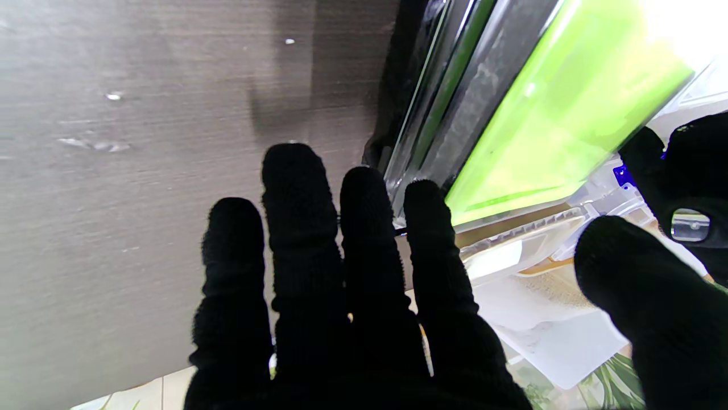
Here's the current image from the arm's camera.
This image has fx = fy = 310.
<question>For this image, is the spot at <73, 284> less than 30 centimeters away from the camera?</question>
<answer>yes</answer>
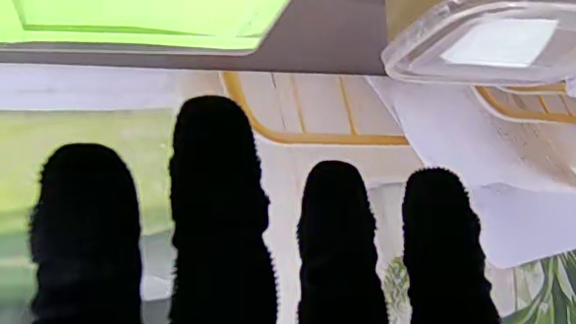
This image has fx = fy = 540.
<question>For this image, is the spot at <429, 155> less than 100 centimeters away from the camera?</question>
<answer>yes</answer>
